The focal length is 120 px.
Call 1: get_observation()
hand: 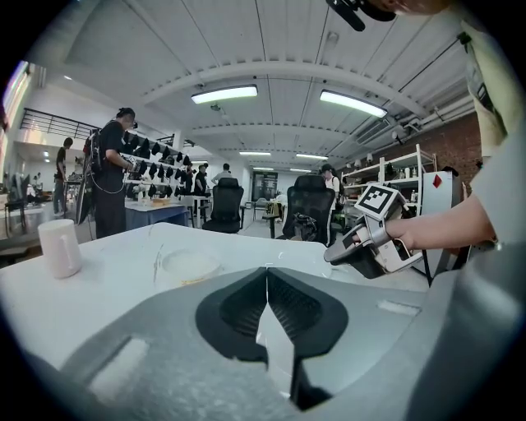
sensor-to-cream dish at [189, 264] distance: 0.6 ft.
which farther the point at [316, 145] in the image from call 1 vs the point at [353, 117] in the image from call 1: The point at [316, 145] in the image from call 1.
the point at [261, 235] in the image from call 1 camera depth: 9.1 ft.
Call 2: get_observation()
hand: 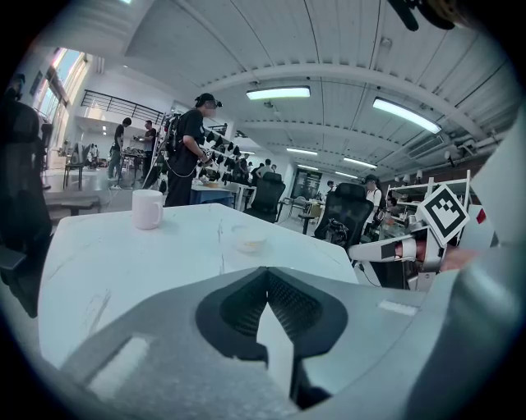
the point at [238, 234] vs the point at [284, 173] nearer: The point at [238, 234].
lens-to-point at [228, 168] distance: 11.4 ft.
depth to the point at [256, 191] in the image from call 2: 7.3 ft.
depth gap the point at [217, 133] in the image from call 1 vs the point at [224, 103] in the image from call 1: 4.5 ft.
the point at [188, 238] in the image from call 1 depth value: 1.2 ft.
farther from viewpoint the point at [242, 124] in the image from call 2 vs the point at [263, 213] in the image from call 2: The point at [242, 124] in the image from call 2.
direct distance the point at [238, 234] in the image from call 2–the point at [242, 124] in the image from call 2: 15.6 ft.
